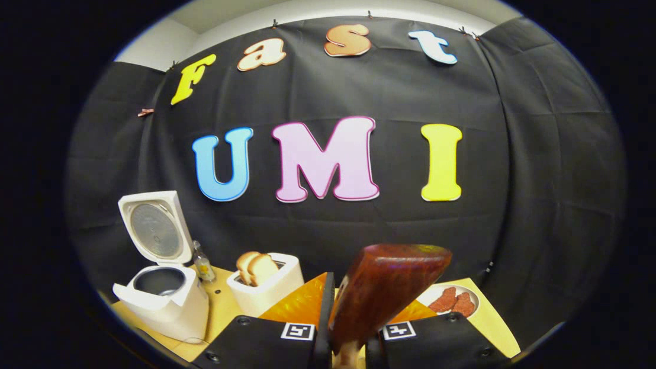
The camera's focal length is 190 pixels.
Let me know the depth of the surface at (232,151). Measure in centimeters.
roughly 67.8 centimeters
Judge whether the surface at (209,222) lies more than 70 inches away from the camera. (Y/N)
N
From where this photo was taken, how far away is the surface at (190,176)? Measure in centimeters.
roughly 70.0 centimeters
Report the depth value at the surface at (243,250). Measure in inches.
roughly 27.4 inches
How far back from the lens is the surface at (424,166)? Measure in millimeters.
roughly 565 millimeters
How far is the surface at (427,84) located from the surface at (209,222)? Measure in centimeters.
roughly 109.8 centimeters
